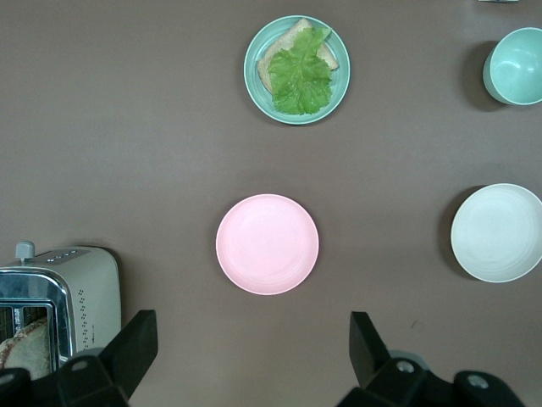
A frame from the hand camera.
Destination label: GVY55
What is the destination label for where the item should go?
The destination label is GVY55.
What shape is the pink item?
The pink item is round.
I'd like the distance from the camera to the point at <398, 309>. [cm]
68 centimetres from the camera.
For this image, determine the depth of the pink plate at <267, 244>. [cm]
66 centimetres, roughly.
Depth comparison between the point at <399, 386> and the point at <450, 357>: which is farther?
Probably the point at <450, 357>.
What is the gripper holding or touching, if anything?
The gripper does not appear to be holding anything.
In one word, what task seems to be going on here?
Cooking
